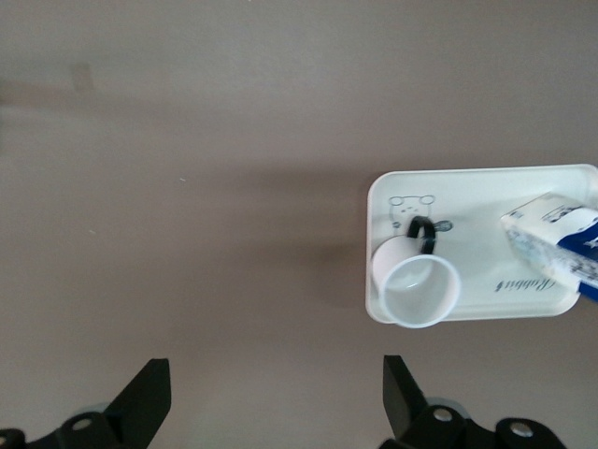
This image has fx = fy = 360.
How much lateral travel brings the tool tip in line with the tray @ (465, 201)? Report lengths in m.
=> 0.225 m to the right
Estimate the distance between the fingertips and the cup. Report lengths in m.
=> 0.387 m
Figure out if the end effector must move up or down in its own image frame to point at the tray.
=> up
Forward gap along the gripper's pointing direction between gripper tips and the tray? Report lengths in m.
=> 0.317 m
